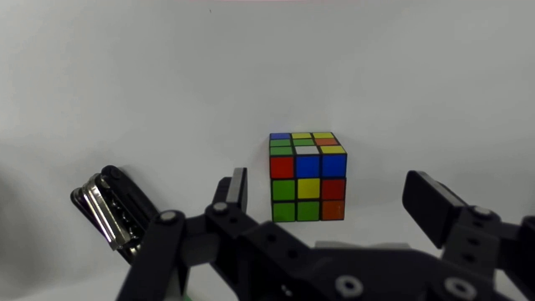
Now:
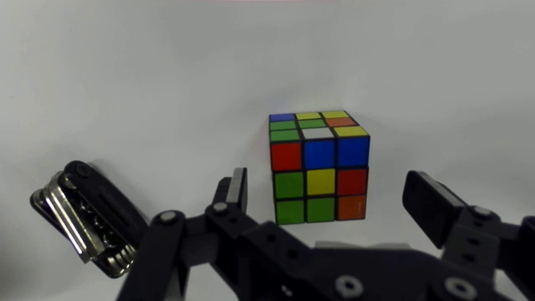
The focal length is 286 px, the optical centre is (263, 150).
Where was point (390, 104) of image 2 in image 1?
[369, 128]
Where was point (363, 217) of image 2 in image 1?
[342, 218]
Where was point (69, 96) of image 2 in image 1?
[109, 113]
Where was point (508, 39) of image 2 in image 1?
[462, 80]
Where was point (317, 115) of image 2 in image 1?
[309, 135]
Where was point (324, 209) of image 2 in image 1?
[311, 211]
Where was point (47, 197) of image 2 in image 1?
[84, 194]
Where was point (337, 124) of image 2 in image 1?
[323, 143]
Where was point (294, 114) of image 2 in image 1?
[290, 134]
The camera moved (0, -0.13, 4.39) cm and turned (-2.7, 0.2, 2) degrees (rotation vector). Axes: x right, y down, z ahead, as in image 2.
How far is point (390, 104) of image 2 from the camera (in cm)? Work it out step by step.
Same point in image 1: (369, 128)
Lens distortion: small
Corrected for the turn = (369, 128) rotated by (2.7, -0.2, -2) degrees = (367, 111)
Parallax in x = 367 - 390 = -23 px
Pixels from centre = 367 - 263 = 104 px
Depth = (focal length * move right - pixels from centre * move ahead) / parallax = (286 * 0 - 104 * 4.39) / (-23) = (0 - 456.56) / (-23) = -456.56 / (-23) = 19.9 cm
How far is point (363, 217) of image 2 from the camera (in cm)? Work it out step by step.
Same point in image 1: (342, 218)
Lens distortion: small
Corrected for the turn = (342, 218) rotated by (2.7, -0.2, -2) degrees = (342, 201)
Parallax in x = 342 - 363 = -21 px
Pixels from centre = 342 - 263 = 79 px
Depth = (focal length * move right - pixels from centre * move ahead) / parallax = (286 * 0 - 79 * 4.39) / (-21) = (0 - 346.81) / (-21) = -346.81 / (-21) = 16.5 cm
